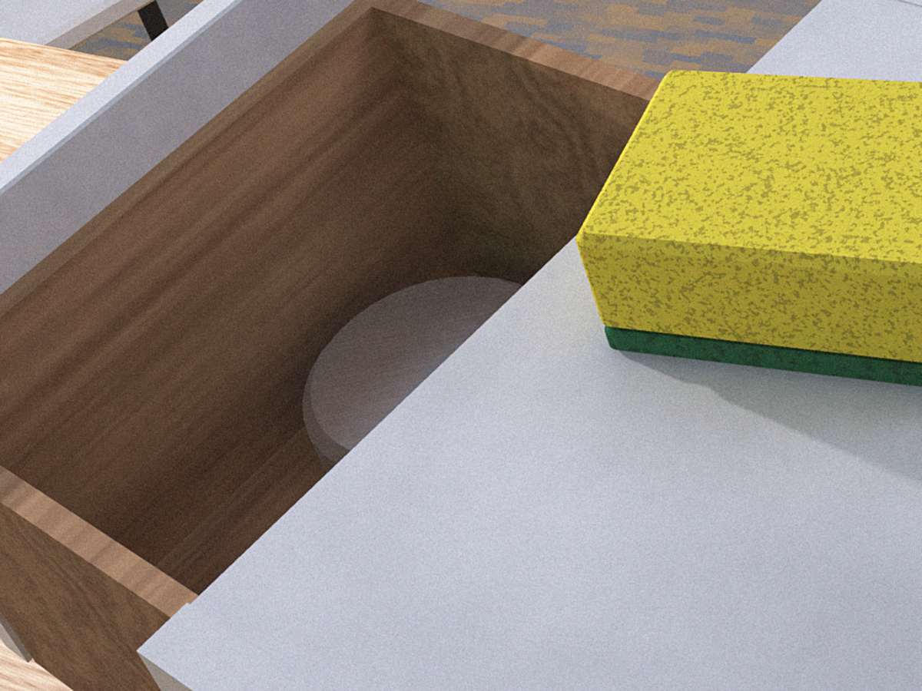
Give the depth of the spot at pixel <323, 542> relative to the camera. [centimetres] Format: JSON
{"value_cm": 42.2}
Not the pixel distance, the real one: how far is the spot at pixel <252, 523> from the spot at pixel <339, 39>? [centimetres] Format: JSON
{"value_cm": 15.3}
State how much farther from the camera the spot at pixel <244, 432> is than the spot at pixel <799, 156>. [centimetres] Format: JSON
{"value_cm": 24.6}
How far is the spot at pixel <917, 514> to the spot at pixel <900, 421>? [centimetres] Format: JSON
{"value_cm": 2.4}
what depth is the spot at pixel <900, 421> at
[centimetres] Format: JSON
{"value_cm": 40.2}
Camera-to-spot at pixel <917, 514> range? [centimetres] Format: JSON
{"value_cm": 38.5}
